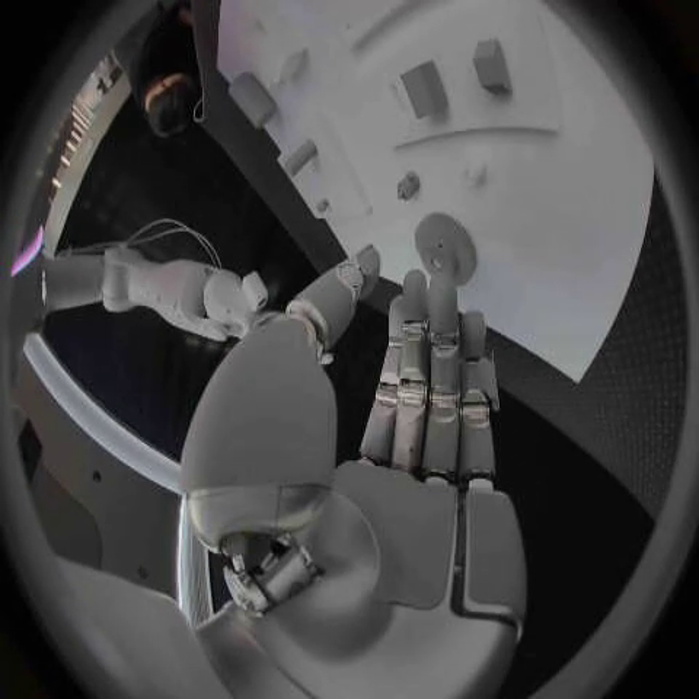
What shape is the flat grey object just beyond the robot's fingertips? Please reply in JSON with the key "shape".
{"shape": "round"}

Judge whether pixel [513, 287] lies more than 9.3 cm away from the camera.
Yes.

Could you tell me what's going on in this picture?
A robotic hand reaches toward a white table with several small objects on it, while another robotic hand or arm is visible to the left.

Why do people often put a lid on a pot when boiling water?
A lid traps heat, so the water boils faster.

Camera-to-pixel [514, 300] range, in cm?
13.0

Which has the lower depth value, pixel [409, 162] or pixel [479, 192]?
pixel [479, 192]

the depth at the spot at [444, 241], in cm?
13.6

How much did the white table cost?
Can't tell from the photo.

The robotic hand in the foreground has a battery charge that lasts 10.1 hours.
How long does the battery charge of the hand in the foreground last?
It lasts 10.1 hours.

